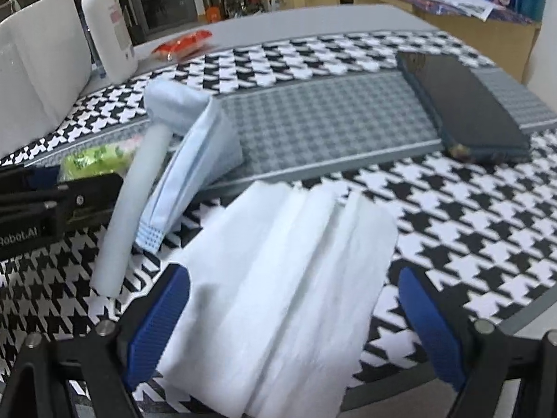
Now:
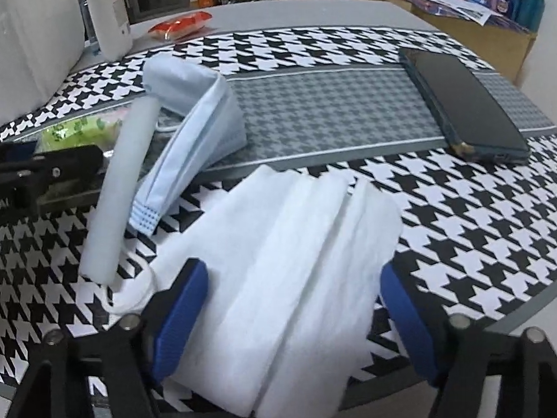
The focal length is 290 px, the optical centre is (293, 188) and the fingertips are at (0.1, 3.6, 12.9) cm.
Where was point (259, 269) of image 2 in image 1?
[251, 282]
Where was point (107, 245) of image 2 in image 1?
[115, 262]
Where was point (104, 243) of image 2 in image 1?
[112, 260]
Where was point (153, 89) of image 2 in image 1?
[154, 113]
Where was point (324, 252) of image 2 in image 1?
[313, 264]
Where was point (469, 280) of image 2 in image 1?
[464, 286]
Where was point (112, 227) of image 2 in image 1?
[120, 246]
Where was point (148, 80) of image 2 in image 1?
[149, 104]
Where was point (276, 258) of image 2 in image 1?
[268, 271]
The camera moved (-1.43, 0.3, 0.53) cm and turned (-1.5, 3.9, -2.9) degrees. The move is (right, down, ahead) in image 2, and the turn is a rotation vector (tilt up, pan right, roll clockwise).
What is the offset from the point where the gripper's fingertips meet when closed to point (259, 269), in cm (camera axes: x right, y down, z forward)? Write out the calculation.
Same point in image 1: (251, 282)
Lens distortion: small
Corrected for the turn = (251, 282) rotated by (1.5, -3.9, 2.9) degrees = (226, 272)
Parallax in x = 226 - 259 = -33 px
Pixels from centre = 226 - 293 = -67 px
Depth = (focal length * move right - pixels from centre * move ahead) / parallax = (290 * (-1.43) - (-67) * 0.53) / (-33) = (-414.7 - (-35.51)) / (-33) = -379.19 / (-33) = 11.5 cm
Right of the camera = (x - centre x) * depth / focal length = (259 - 293) * 11.5 / 290 = -1.3 cm
Down from the camera = (y - centre y) * depth / focal length = (269 - 188) * 11.5 / 290 = 3.2 cm
Offset = (right, down, depth) - fingertips = (-1.3, 3.2, 11.5) - (0.1, 3.6, 12.9) = (-1.4, -0.4, -1.4) cm
Between the fingers? yes
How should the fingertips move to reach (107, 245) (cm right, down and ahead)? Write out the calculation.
Same point in image 1: (115, 262)
Lens distortion: too large to triangulate
Depth by eye: about 11.5 cm
Right of the camera: about -8.8 cm
Down from the camera: about 2.7 cm
Offset = (right, down, depth) - fingertips = (-8.8, 2.7, 11.5) - (0.1, 3.6, 12.9) = (-8.9, -0.9, -1.4) cm
Between the fingers? no
